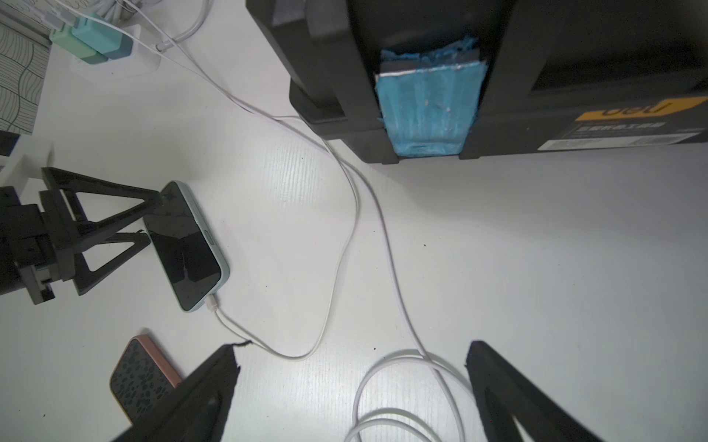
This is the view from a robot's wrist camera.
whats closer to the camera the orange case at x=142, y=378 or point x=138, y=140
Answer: orange case at x=142, y=378
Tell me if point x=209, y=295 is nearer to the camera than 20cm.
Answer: No.
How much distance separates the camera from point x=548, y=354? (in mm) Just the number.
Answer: 192
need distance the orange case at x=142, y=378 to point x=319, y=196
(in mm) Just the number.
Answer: 294
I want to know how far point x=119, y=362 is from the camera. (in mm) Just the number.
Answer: 309
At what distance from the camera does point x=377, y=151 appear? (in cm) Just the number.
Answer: 20.6
